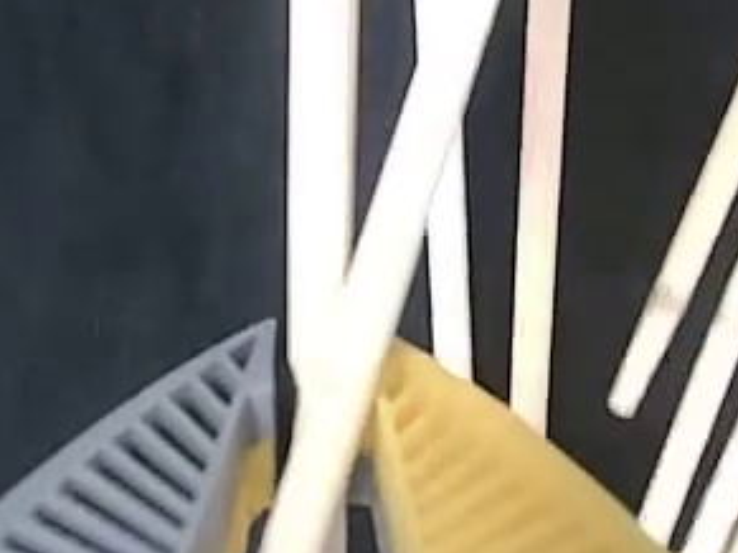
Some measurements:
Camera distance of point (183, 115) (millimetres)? 164
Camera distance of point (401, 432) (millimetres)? 120
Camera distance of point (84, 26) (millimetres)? 160
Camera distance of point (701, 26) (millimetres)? 159
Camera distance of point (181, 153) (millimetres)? 166
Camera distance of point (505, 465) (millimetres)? 112
